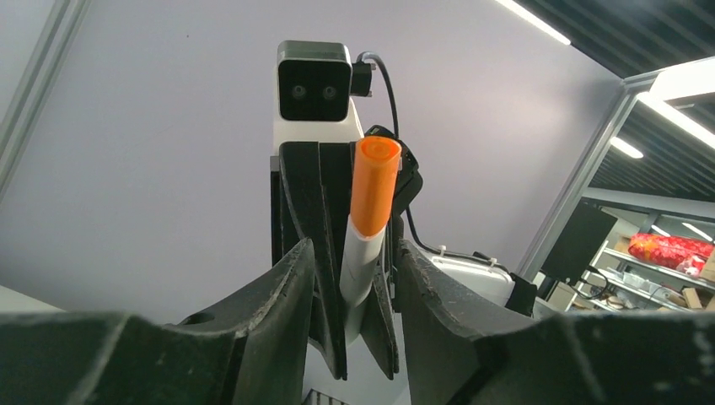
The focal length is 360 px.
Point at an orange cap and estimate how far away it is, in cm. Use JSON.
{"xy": [379, 151], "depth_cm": 9.9}
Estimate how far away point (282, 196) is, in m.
0.200
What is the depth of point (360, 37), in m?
0.710
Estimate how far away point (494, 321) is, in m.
0.069
